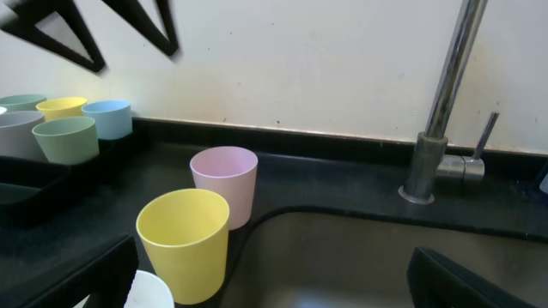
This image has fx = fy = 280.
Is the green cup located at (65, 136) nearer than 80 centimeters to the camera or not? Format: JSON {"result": true}
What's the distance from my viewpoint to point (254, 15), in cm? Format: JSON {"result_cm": 44.9}
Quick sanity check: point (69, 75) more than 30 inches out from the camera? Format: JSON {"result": false}
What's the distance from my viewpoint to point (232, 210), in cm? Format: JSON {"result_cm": 32.6}
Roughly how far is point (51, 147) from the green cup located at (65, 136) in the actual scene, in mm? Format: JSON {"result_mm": 28}
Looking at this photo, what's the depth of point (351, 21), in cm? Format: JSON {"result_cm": 43.0}
